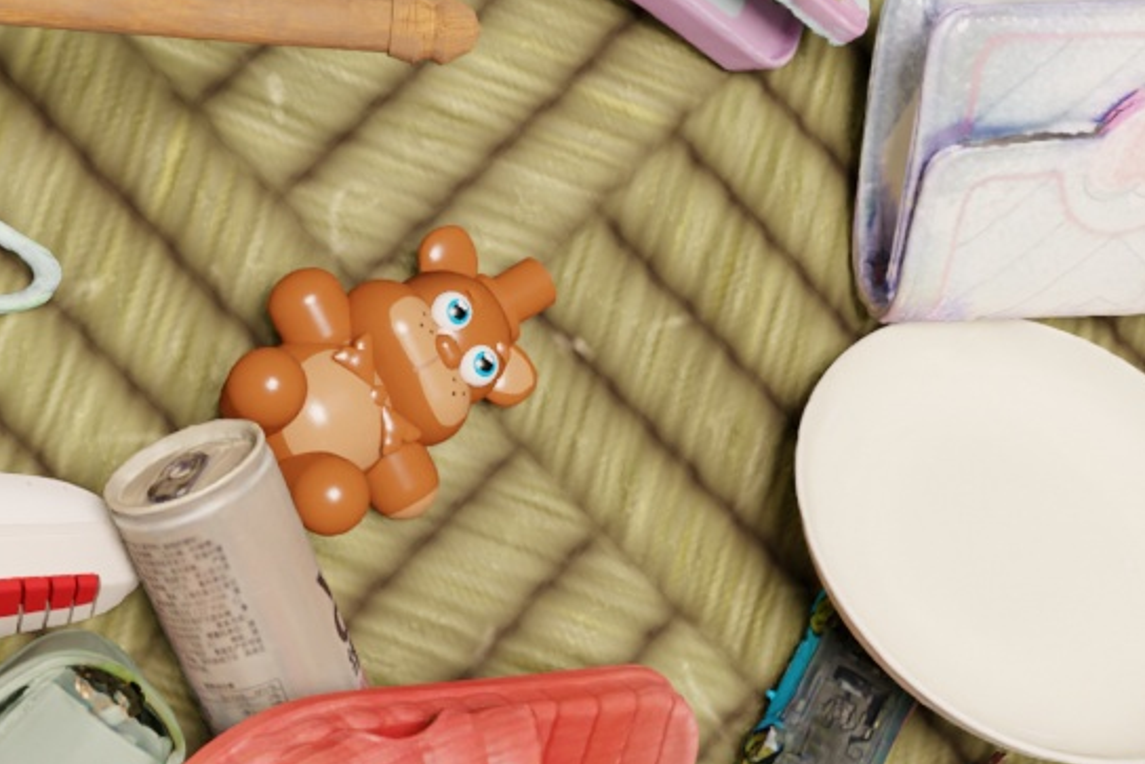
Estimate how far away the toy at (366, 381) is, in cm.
65.6
